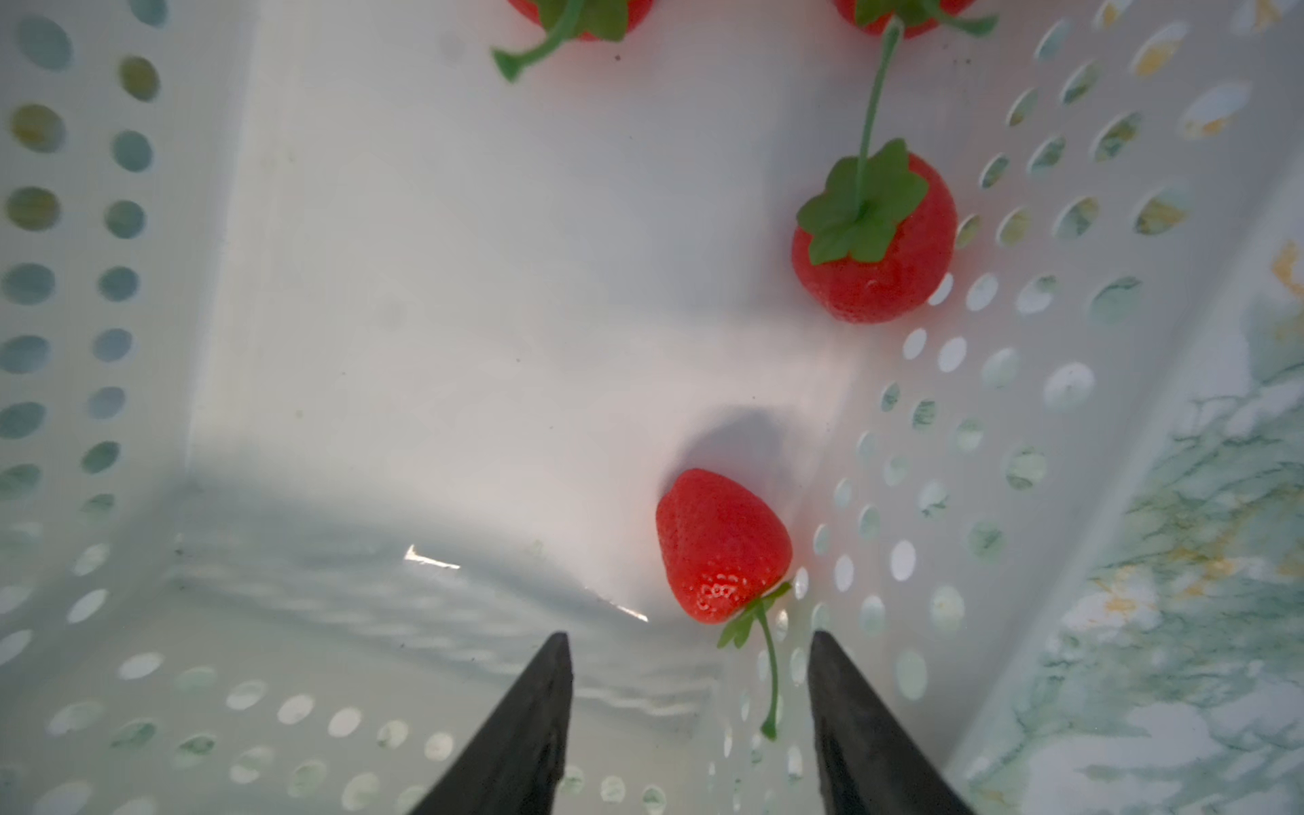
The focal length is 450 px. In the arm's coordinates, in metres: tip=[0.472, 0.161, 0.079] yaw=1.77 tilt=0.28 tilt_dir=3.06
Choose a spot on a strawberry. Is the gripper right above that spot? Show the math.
Strawberry: at (727, 545)
Going straight down, the gripper lands at: (669, 561)
Error right in the picture: about 0.016 m
Error up in the picture: about 0.007 m
Picture right, in the arm's axes = (cos(yaw), sin(yaw)) = (cos(1.77), sin(1.77)) = (-0.198, 0.980)
Picture up, in the arm's axes = (-sin(yaw), cos(yaw)) = (-0.980, -0.198)
Move = error right * picture right + error up * picture up = 0.016 * (-0.198, 0.980) + 0.007 * (-0.980, -0.198) = (-0.010, 0.014) m
Goal = tip + move = (0.472, 0.161) + (-0.010, 0.014) = (0.462, 0.175) m
Distance to move = sqrt((-0.010)^2 + 0.014^2) = 0.017 m
Lined up (within 0.02 m)? 0.017 < 0.02, so yes
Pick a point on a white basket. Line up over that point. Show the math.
White basket: at (459, 307)
Going straight down, the gripper lands at: (669, 561)
Error right in the picture: about -0.062 m
Error up in the picture: about 0.066 m
Picture right, in the arm's axes = (cos(yaw), sin(yaw)) = (cos(1.77), sin(1.77)) = (-0.198, 0.980)
Picture up, in the arm's axes = (-sin(yaw), cos(yaw)) = (-0.980, -0.198)
Move = error right * picture right + error up * picture up = -0.062 * (-0.198, 0.980) + 0.066 * (-0.980, -0.198) = (-0.052, -0.074) m
Goal = tip + move = (0.472, 0.161) + (-0.052, -0.074) = (0.420, 0.087) m
Distance to move = sqrt((-0.052)^2 + (-0.074)^2) = 0.090 m
Lined up before moving (within 0.02 m)? 0.090 >= 0.02, so no
